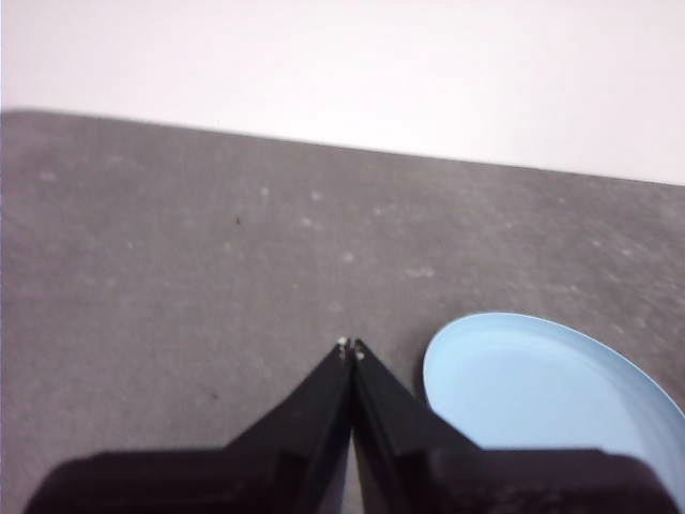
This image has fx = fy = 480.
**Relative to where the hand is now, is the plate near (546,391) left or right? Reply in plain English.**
Should be right.

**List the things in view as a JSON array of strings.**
["light blue plate", "black gripper fingers", "grey-brown speckled surface", "white background"]

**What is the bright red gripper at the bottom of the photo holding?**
The gripper is black, not bright red, and it doesn't appear to be holding anything.

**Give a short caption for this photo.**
Gripper above a nearly bare surface

